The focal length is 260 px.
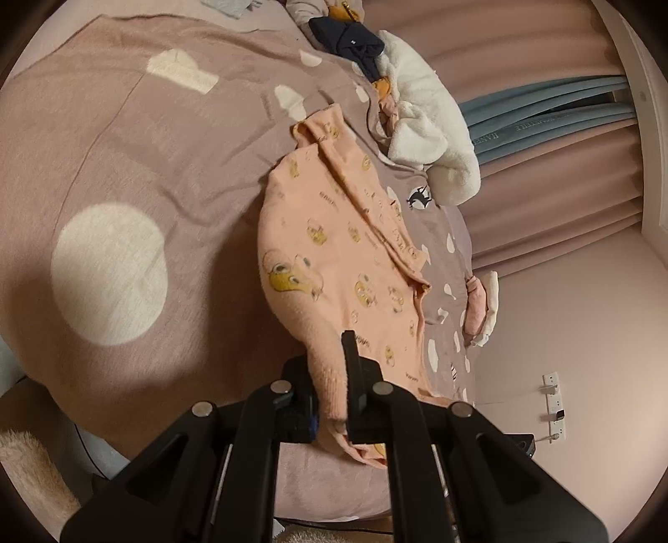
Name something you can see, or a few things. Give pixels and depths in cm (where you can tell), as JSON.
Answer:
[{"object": "mauve polka-dot blanket", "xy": [125, 166]}, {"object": "navy garment", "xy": [355, 40]}, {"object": "small peach garment", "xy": [334, 259], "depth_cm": 24.1}]

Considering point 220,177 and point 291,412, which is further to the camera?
point 220,177

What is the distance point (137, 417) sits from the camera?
0.073 m

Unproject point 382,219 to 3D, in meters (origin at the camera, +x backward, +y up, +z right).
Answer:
(-0.377, 0.080, 0.072)

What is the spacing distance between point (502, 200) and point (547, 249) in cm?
54.6

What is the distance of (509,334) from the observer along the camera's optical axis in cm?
126.8

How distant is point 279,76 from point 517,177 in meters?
1.476

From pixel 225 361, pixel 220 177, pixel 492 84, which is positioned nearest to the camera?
pixel 225 361

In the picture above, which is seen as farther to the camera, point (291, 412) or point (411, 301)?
point (411, 301)

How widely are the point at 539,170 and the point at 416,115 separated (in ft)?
3.753

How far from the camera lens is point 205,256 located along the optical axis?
129 millimetres

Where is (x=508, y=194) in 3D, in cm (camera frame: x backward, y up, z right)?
(-123.2, 47.6, 104.3)

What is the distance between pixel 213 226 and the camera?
0.140 meters

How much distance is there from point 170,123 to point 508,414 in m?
1.528

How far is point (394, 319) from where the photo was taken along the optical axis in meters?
0.322

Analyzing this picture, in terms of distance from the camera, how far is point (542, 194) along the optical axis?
113.8 centimetres

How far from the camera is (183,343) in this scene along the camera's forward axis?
106mm

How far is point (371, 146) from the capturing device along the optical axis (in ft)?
1.705
